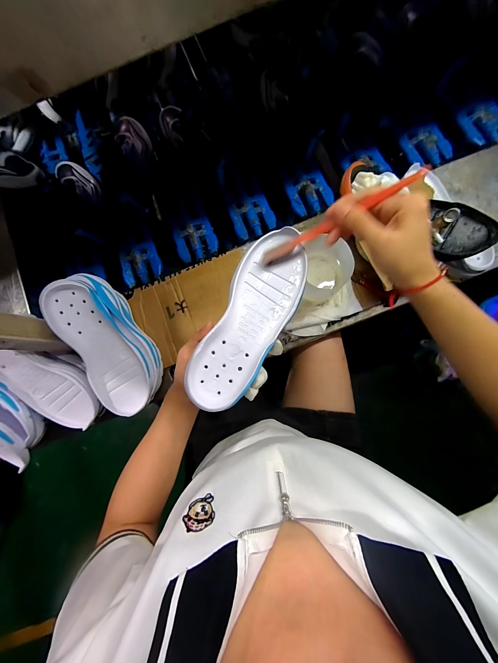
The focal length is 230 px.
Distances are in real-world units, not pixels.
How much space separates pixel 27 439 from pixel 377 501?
54.1 centimetres

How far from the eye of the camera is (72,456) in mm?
1206

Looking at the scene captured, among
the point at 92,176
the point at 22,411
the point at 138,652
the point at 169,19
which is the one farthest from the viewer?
the point at 92,176

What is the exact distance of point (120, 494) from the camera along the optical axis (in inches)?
12.40

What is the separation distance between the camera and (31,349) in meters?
0.373

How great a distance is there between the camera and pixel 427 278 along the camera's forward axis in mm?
227

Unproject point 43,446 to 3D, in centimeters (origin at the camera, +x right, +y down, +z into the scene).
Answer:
(-101.0, 56.9, 114.2)

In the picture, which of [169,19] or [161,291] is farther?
[161,291]

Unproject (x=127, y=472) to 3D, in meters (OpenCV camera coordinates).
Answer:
(-0.171, 0.199, 0.326)

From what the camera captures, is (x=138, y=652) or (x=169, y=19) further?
(x=169, y=19)

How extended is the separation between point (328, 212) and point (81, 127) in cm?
77.4

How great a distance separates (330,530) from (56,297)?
0.442 metres

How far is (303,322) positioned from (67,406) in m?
0.450

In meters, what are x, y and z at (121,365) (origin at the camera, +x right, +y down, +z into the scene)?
(-0.220, 0.058, 0.402)

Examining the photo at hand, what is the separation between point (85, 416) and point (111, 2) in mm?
483

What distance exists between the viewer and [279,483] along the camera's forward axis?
0.248 metres

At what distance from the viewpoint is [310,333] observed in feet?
1.471

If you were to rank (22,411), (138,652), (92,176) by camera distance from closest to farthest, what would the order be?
(138,652)
(22,411)
(92,176)

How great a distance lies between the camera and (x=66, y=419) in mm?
407

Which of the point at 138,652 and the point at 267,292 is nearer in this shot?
the point at 138,652

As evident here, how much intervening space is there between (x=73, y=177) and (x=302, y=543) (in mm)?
780

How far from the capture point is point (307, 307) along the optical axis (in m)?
0.453

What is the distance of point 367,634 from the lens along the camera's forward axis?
134 mm
